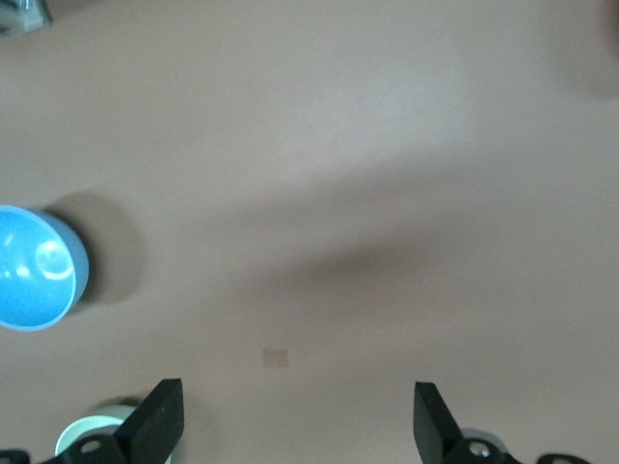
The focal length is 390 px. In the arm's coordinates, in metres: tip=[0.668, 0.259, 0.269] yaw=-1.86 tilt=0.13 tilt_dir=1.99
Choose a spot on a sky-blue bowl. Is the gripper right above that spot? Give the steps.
Sky-blue bowl: at (44, 256)
Spot straight below the gripper: (340, 250)
Offset right in the picture ≈ -0.346 m
Offset up in the picture ≈ -0.010 m
Picture right, in the arm's axes = (cos(yaw), sin(yaw)) = (cos(-1.86), sin(-1.86)) = (-0.285, -0.958)
Picture up, in the arm's axes = (-sin(yaw), cos(yaw)) = (0.958, -0.285)
Move = offset right × picture right + offset up × picture up = -0.346 × (-0.285, -0.958) + (-0.010) × (0.958, -0.285) = (0.089, 0.334) m
Goal = tip + move = (0.668, 0.259) + (0.089, 0.334) = (0.757, 0.593) m
Length of the move = √(0.089² + 0.334²) = 0.346 m
Lined up (within 0.02 m)? 0.346 ≥ 0.02, so no
